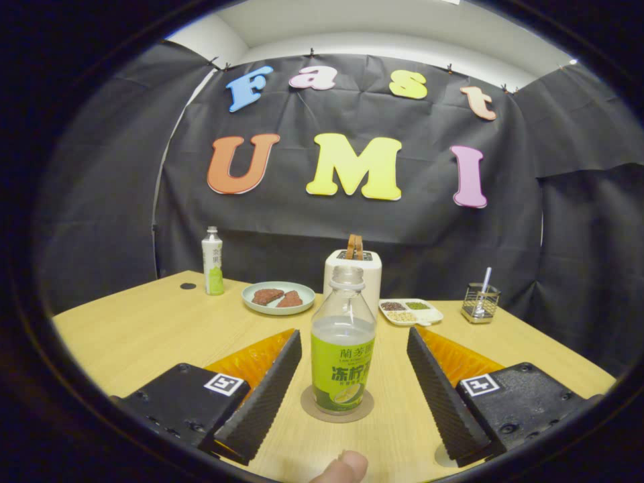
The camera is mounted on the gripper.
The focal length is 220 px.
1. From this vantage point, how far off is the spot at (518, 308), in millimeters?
635
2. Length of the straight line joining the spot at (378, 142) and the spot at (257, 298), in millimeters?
766
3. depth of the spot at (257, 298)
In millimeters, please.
573
